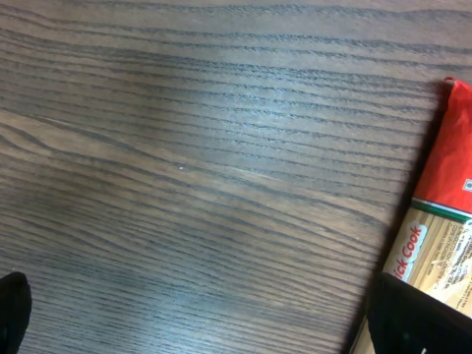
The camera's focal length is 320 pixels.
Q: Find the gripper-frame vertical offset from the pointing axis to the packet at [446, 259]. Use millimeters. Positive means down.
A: 32
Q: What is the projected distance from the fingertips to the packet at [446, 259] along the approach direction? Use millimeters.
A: 52
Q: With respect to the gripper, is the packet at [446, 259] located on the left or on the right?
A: right
